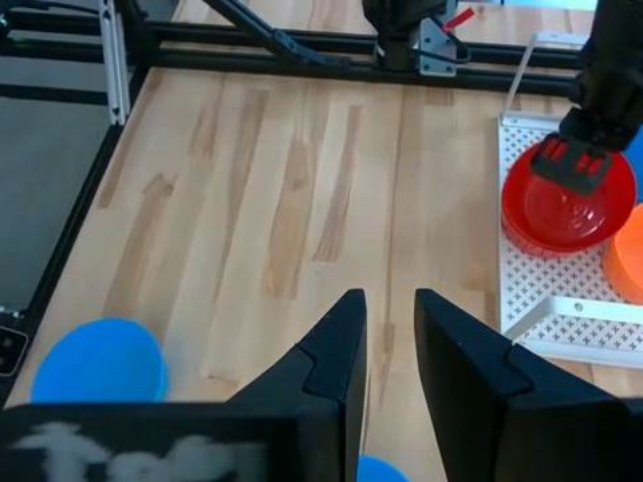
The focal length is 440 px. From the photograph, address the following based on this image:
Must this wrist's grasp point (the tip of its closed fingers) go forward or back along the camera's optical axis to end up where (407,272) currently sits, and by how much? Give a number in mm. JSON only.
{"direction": "forward", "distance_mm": 381}

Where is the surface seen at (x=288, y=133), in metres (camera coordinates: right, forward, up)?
(-0.042, 0.588, 0.144)

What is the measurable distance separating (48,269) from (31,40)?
1.251 ft

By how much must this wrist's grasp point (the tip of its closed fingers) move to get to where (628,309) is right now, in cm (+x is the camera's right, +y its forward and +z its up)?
(21.7, 20.7, -3.5)

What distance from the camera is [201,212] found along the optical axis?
544 mm

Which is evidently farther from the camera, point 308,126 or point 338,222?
point 308,126

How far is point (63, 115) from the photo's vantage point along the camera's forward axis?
1737 mm

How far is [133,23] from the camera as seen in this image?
595mm

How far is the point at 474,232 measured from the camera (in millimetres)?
503

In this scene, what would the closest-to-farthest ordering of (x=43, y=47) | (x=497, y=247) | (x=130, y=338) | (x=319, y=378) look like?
(x=319, y=378)
(x=130, y=338)
(x=497, y=247)
(x=43, y=47)

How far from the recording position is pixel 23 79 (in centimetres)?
184.2

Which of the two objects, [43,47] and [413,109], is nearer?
[413,109]

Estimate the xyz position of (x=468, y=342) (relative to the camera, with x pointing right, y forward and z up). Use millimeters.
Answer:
(26, 77, -18)

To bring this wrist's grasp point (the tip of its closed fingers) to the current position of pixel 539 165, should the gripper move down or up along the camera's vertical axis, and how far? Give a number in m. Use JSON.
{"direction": "up", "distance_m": 0.080}

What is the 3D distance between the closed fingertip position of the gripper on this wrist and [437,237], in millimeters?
414

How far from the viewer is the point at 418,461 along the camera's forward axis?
1.335 feet

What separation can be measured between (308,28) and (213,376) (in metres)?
0.516

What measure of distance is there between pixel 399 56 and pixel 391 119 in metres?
0.085

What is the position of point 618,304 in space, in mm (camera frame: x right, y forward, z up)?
(229, 317, -49)

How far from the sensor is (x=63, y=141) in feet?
5.519

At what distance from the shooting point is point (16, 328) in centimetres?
47.0

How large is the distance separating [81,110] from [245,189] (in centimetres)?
151.6

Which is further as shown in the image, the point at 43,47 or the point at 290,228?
the point at 43,47

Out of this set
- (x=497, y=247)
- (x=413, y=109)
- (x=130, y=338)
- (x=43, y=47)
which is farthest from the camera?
(x=43, y=47)

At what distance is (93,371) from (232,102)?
37.8cm

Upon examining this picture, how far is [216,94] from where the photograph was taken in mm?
626

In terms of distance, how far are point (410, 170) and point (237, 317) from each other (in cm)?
27.5
